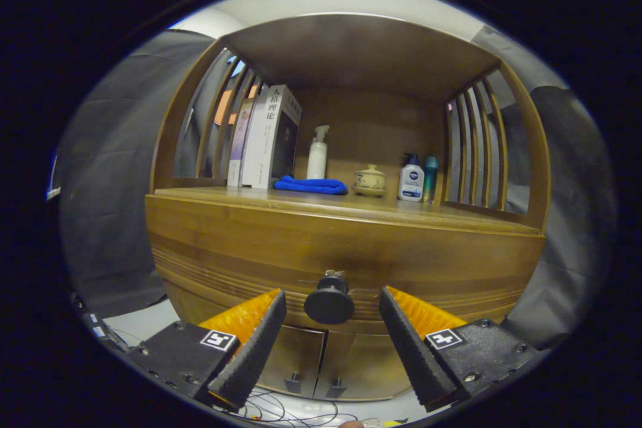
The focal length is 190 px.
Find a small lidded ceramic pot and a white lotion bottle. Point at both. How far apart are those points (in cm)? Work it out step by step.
Small lidded ceramic pot: pixel (370, 178), depth ~ 53.4 cm
White lotion bottle: pixel (410, 178), depth ~ 51.5 cm
Gap in the image plane ~ 11.8 cm
Depth gap = 53.4 - 51.5 = 1.9 cm
Straight-line distance = sqrt(gap in the image plane**2 + depth gap**2) = sqrt(11.8**2 + 1.9**2) = 12.0 cm
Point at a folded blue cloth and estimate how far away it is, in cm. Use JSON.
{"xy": [311, 185], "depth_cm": 50.1}
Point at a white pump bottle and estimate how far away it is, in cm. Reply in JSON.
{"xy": [317, 153], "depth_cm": 53.5}
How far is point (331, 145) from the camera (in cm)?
58.8
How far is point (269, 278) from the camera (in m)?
0.160
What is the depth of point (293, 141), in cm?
52.6
